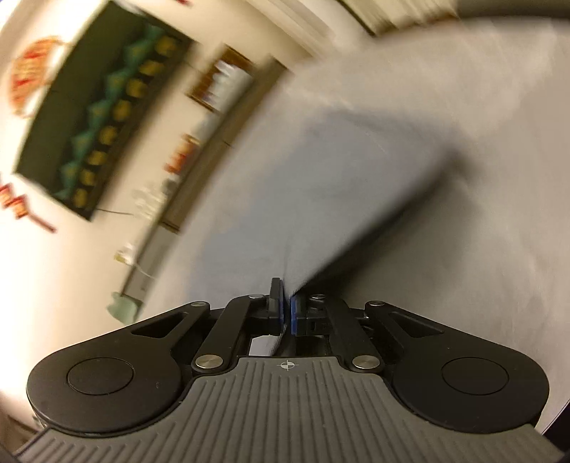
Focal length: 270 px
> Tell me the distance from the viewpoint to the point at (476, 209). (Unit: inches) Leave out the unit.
4.8
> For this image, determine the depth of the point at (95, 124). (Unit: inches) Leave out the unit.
50.8
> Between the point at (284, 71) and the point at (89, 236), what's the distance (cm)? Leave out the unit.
184.1
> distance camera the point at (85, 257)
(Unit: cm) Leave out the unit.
166.8
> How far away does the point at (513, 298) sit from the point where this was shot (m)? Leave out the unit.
0.086
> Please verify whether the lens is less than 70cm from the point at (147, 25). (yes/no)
no
